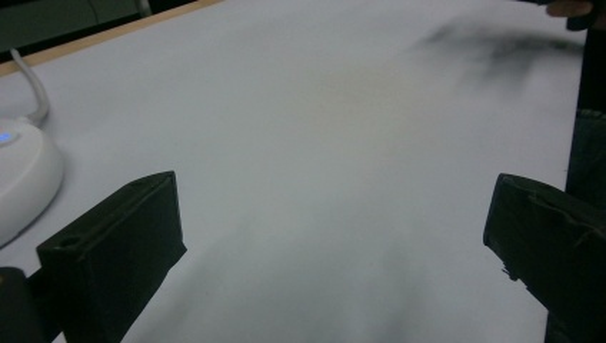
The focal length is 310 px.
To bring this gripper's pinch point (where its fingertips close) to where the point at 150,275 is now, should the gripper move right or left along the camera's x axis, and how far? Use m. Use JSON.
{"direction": "left", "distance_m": 0.047}

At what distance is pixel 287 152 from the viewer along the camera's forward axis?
241 millimetres

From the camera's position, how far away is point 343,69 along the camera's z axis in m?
0.338

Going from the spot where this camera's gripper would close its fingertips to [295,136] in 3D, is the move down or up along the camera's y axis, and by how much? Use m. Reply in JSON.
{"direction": "up", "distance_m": 0.036}

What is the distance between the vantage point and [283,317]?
15.2 cm

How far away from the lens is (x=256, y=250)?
0.588 ft

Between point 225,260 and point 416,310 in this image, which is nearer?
point 416,310

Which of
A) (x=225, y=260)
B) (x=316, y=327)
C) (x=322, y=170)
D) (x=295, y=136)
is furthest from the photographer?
(x=295, y=136)

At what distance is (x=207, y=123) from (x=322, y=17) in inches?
11.20

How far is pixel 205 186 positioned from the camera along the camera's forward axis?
0.215 m

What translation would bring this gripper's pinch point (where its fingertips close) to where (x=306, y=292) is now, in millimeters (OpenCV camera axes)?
(-8, 55, 48)

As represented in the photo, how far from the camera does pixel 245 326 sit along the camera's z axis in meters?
0.149

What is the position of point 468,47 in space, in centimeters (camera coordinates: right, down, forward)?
(19.9, -14.9, 37.1)

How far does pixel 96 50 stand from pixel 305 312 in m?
0.406

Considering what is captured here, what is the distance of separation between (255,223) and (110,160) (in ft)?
0.431

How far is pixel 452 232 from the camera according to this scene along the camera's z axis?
18.7 centimetres

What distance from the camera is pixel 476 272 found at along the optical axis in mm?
168

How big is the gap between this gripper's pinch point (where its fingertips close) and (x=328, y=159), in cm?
12.3

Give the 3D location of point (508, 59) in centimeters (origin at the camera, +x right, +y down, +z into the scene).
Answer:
(23.2, -12.7, 34.8)

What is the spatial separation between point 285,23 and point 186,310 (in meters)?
0.399

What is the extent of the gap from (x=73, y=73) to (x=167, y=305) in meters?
0.313

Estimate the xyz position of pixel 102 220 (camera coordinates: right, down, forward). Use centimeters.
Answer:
(-4.3, 1.0, 6.5)

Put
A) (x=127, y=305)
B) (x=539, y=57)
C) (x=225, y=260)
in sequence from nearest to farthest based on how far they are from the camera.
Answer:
(x=127, y=305)
(x=225, y=260)
(x=539, y=57)

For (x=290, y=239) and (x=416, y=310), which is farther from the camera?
(x=290, y=239)

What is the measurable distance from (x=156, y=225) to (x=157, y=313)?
101 millimetres

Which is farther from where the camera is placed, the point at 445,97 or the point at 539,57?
the point at 539,57

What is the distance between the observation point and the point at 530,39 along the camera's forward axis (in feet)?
1.262
